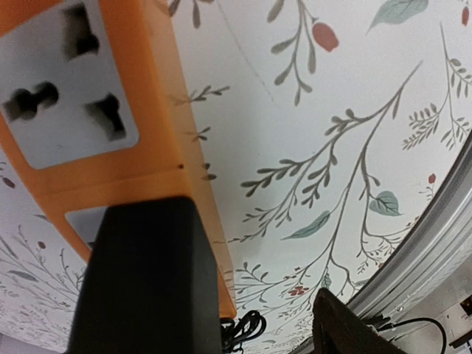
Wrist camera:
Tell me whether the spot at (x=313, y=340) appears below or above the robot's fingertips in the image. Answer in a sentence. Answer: The spot at (x=313, y=340) appears below the robot's fingertips in the image.
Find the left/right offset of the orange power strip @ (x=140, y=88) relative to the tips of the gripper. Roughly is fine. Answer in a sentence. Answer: It comes to 18 mm to the left.
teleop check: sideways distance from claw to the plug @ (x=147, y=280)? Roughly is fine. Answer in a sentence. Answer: It comes to 17 mm to the left.
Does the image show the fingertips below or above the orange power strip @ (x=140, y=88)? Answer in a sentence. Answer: The fingertips appear below the orange power strip @ (x=140, y=88) in the image.
